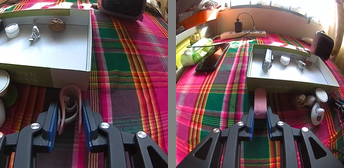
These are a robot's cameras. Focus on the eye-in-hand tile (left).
I need the actual distance from the spot at pixel (65, 50) to the spot at pixel (94, 32), not the on-screen one. 7.6cm.
Depth check: is the spot at pixel (94, 32) in front of the spot at pixel (19, 57) from the camera's point of view? No.
Judging from the image, how far is the spot at pixel (134, 124) from the spot at pixel (13, 148)? 11.8cm.
Looking at this photo, what's the depth of the spot at pixel (65, 50)? 17.6cm.
